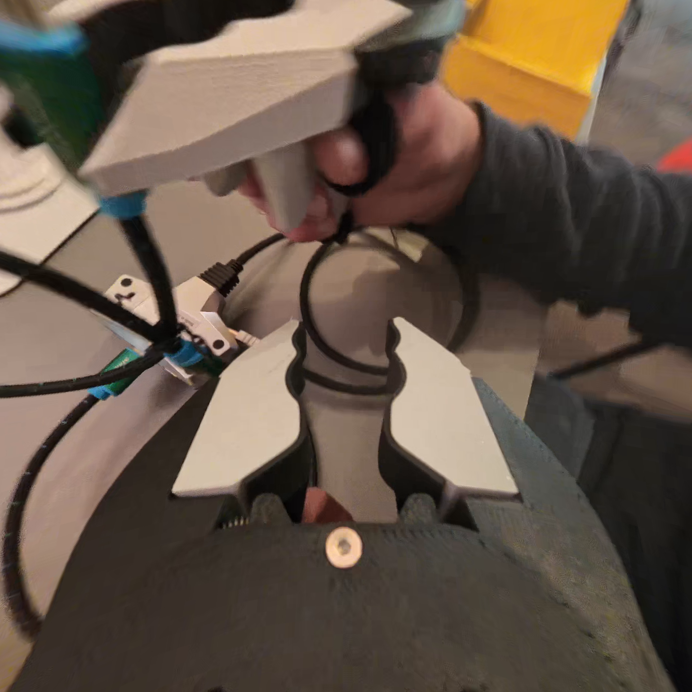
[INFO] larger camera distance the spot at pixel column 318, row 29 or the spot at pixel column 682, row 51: the spot at pixel column 682, row 51
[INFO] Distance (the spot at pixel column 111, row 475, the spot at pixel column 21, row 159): 0.304 m
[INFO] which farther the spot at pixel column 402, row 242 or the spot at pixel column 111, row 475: the spot at pixel column 402, row 242
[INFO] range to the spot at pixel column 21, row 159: 0.266 m
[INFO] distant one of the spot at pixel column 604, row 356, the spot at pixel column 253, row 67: the spot at pixel column 604, row 356
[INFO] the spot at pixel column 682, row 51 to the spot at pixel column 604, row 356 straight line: 3.023 m
